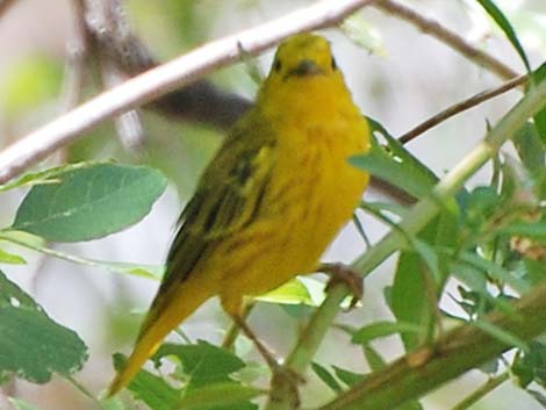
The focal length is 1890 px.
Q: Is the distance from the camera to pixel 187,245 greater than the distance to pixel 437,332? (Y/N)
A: Y.
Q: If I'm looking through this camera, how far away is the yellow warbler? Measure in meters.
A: 0.486
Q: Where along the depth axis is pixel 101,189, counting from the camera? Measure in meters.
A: 0.359
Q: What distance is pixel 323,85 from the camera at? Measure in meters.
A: 0.520
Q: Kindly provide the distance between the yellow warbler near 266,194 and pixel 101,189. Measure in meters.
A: 0.130
